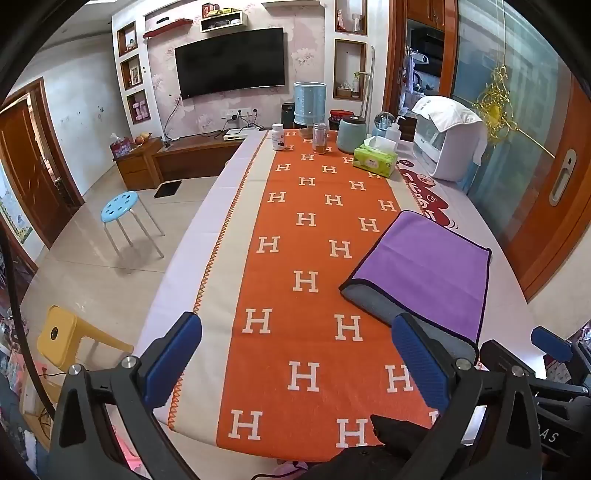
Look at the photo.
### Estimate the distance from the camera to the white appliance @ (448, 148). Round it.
0.57 metres

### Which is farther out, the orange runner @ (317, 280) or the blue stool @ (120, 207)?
the blue stool

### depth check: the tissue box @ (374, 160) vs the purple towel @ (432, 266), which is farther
the tissue box

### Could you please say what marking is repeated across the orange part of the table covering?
White letter H's

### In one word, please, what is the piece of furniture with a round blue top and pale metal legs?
Stool

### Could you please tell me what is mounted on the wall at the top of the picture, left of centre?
It is a flat-screen television.

